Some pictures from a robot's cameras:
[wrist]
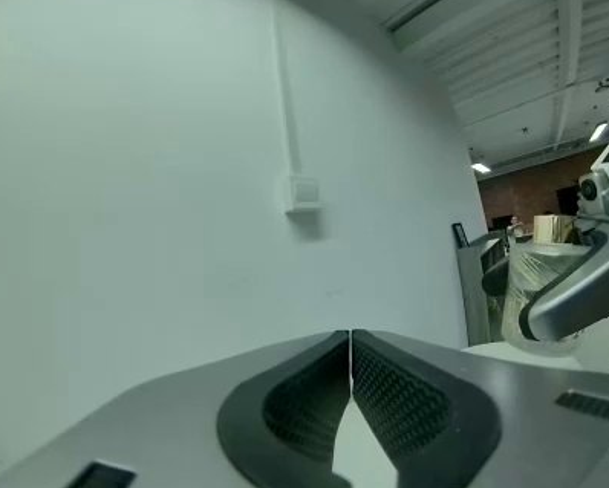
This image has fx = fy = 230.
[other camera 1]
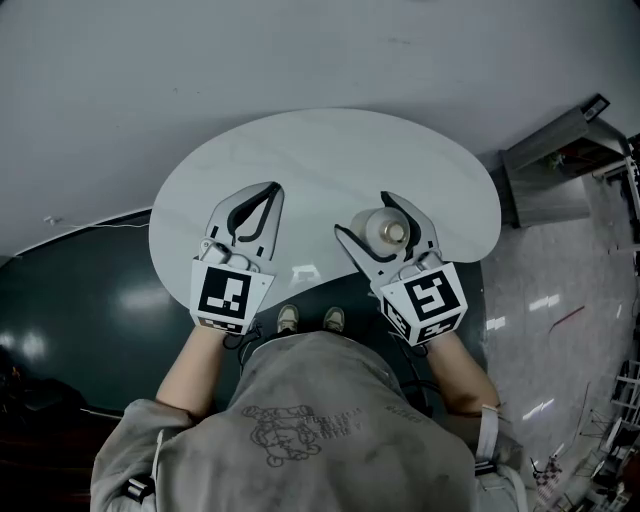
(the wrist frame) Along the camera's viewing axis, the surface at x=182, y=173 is 17.1 inches out.
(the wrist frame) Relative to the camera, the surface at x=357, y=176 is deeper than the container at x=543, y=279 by 24.4 inches.
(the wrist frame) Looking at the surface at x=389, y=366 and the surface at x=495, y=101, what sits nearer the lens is the surface at x=389, y=366.
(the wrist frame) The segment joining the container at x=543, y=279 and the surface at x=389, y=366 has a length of 4.9 inches.
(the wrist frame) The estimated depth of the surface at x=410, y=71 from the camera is 46.4 inches.
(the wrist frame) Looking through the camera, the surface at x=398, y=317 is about 29.9 inches away.
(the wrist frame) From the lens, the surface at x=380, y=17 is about 40.4 inches away.
